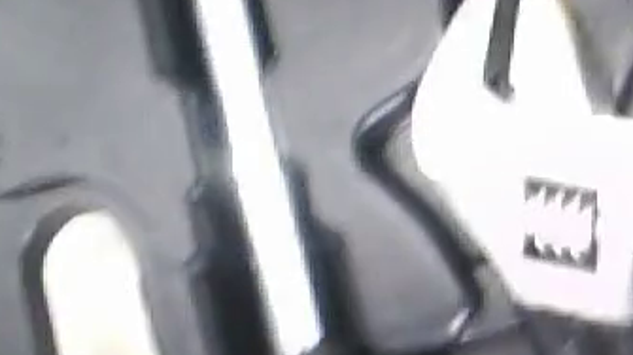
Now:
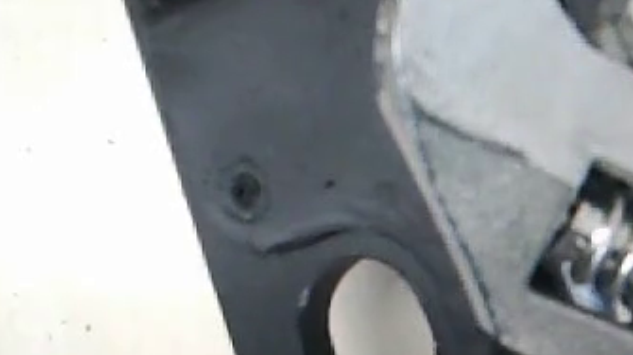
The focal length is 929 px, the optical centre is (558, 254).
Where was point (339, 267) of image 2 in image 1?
[64, 213]
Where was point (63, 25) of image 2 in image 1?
out of view
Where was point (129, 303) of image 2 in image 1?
out of view
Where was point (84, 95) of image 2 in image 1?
out of view
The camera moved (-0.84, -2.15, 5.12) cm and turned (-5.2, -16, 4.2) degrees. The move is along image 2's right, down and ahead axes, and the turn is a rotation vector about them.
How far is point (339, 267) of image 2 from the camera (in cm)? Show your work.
Match in image 1: (64, 213)
Lens distortion: small
Without the rotation = (64, 213) rotated by (5.2, 16, -4.2) degrees = (354, 160)
Disparity in y = 160 - 267 = -107 px
Pixels from centre = 160 - 254 = -94 px
Depth = (focal length * move down - pixels from centre * move ahead) / disparity = (929 * (-2.15) - (-94) * 5.12) / (-107) = (-1997.35 - (-481.28)) / (-107) = -1516.07 / (-107) = 14.2 cm
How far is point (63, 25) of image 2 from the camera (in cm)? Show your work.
Match in image 1: out of view, so can't triangulate
Depth by eye ≈ 19.3 cm
